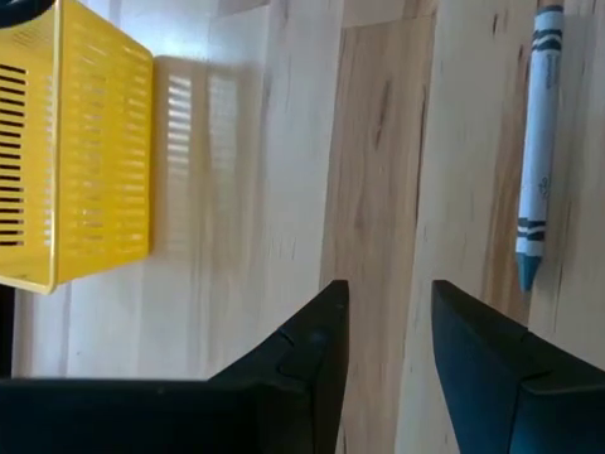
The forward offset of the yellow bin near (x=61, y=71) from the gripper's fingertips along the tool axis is 11.0 centimeters.
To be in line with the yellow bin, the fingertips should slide 15.2 centimeters left.
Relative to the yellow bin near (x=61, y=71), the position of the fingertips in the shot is lower.
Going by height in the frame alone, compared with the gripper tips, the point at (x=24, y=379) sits lower.
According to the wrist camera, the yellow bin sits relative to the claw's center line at 6.1 centimeters up.
